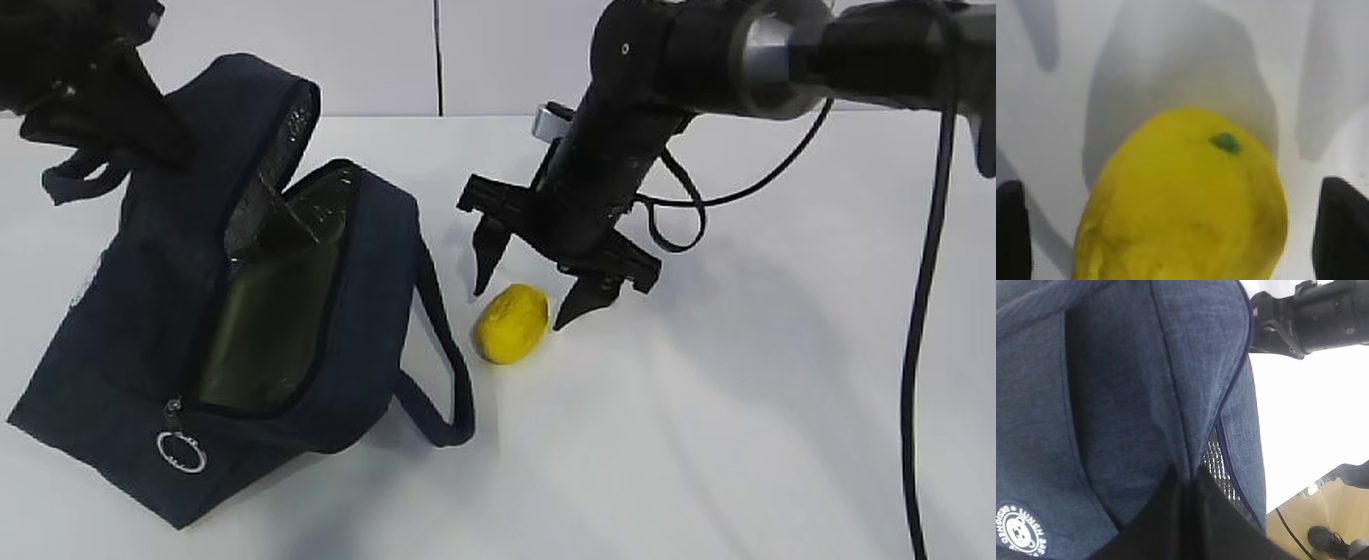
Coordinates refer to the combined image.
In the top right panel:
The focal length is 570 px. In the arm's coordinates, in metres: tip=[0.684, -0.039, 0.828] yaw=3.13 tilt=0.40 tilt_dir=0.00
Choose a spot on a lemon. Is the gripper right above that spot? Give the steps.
Lemon: at (1178, 250)
Where the gripper would land: (1167, 218)
Gap right in the image: about 0.004 m
Gap up in the image: about -0.004 m
Image right, in the arm's axes = (cos(yaw), sin(yaw)) = (cos(3.13), sin(3.13)) = (-1.000, 0.012)
Image up, in the arm's axes = (-sin(yaw), cos(yaw)) = (-0.012, -1.000)
Move = gap right * image right + gap up * image up = 0.004 * (-1.000, 0.012) + (-0.004) * (-0.012, -1.000) = (-0.004, 0.004) m
Target = tip + move = (0.684, -0.039) + (-0.004, 0.004) = (0.680, -0.035) m
Length of the move = sqrt((-0.004)^2 + 0.004^2) = 0.006 m
Lined up (within 0.02 m)? 0.006 < 0.02, so yes
